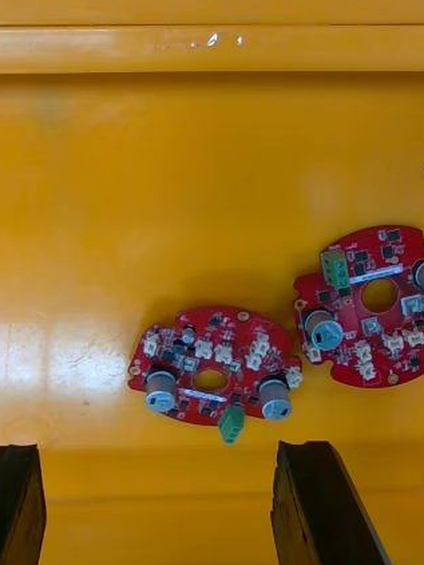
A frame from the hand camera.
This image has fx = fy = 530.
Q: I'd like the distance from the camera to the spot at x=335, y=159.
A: 0.258 m
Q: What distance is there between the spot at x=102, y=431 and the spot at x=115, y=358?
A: 0.054 m
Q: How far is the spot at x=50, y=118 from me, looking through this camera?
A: 0.231 m
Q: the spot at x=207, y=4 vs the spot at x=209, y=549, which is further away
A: the spot at x=209, y=549
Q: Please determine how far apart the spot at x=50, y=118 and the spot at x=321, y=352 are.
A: 0.185 m
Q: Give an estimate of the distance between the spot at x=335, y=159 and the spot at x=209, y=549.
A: 0.236 m
